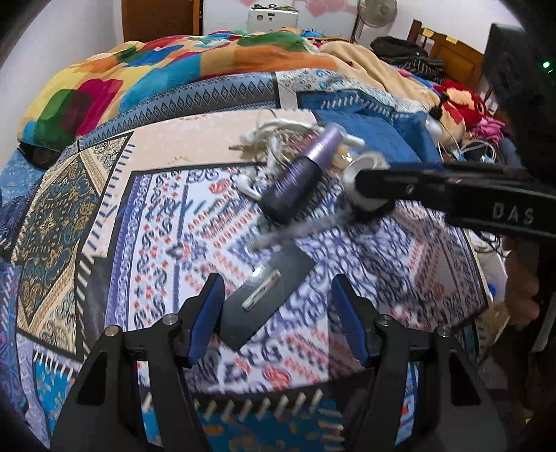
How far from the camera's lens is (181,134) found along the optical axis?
19.1 cm

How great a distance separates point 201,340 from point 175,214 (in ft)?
0.318

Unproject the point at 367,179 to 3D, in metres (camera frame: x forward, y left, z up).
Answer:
(0.120, -0.053, 0.027)

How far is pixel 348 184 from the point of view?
0.136 meters

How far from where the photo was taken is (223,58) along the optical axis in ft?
0.827

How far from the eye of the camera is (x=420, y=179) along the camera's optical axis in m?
0.086

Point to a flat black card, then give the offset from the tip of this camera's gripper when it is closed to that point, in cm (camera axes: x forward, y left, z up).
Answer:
(263,298), offset (-1.1, 0.8, -0.9)

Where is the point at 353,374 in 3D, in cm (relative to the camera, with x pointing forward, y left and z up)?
(9.8, -4.5, -9.0)

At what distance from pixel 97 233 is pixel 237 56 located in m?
0.314

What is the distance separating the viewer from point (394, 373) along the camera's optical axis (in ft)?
0.157

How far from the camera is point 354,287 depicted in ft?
0.422

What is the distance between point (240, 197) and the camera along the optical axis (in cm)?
15.6

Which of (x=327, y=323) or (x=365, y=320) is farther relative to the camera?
(x=327, y=323)

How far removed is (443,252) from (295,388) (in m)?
0.166

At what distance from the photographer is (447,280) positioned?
136 millimetres

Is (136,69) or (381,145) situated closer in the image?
(381,145)

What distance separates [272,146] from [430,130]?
0.308 meters

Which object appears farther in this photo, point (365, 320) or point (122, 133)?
point (122, 133)
